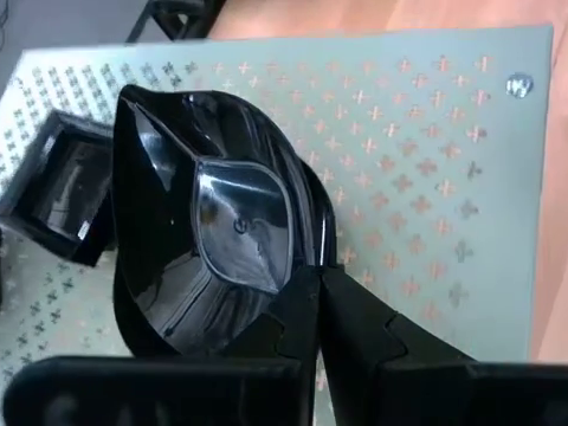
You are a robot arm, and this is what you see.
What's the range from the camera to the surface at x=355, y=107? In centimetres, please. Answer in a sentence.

It's 18.0 centimetres away.

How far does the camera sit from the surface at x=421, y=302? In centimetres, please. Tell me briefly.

About 14.6 centimetres.

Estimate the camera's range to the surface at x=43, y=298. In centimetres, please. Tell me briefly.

Around 20.0 centimetres.

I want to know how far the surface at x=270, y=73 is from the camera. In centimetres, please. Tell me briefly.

Around 19.9 centimetres.

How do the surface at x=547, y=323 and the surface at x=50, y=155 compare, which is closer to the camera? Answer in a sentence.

The surface at x=50, y=155 is the nearer one.

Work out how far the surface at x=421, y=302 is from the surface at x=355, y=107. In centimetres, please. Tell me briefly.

About 9.2 centimetres apart.

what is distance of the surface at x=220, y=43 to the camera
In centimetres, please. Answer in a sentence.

The surface at x=220, y=43 sits about 22.0 centimetres away.

